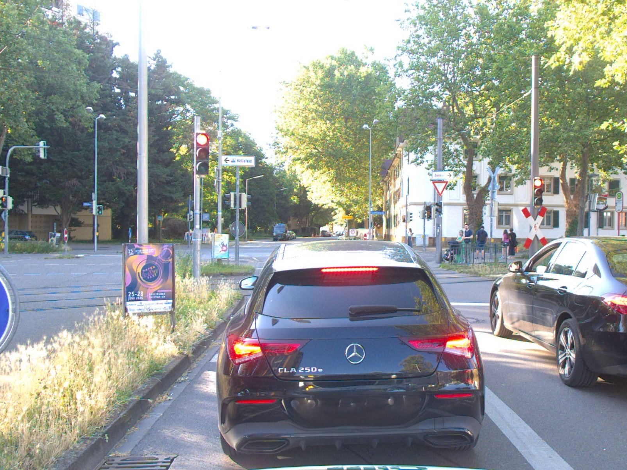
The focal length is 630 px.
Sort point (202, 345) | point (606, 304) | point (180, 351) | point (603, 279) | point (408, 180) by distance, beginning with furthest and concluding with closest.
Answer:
point (408, 180), point (202, 345), point (180, 351), point (603, 279), point (606, 304)

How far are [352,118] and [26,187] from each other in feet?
98.9

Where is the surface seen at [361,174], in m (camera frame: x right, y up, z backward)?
(4.87, 5.95, -64.45)

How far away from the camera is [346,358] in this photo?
138 inches

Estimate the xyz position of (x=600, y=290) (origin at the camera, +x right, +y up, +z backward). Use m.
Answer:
(2.68, -0.50, -5.78)

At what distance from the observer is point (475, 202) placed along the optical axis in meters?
46.3

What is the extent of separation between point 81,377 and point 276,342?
8.85 ft

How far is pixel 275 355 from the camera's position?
362 cm

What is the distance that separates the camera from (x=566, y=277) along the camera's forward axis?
653 cm

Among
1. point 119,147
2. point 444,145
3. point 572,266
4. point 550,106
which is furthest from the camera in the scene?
point 119,147

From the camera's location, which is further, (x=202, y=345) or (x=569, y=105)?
(x=569, y=105)

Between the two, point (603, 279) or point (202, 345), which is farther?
point (202, 345)

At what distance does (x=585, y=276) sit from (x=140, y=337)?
195 inches

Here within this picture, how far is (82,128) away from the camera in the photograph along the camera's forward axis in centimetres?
5429

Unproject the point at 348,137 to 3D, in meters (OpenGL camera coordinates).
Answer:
(3.49, 9.27, -62.87)

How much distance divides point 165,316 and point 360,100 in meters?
55.4

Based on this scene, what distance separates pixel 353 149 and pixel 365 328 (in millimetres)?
59556

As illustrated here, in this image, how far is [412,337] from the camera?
359 cm

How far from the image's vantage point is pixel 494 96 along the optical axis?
36659 millimetres

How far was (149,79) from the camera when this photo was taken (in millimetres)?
8493

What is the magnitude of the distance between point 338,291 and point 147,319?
162 inches

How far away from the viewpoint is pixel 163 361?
6.71 m

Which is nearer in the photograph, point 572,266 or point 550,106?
point 572,266
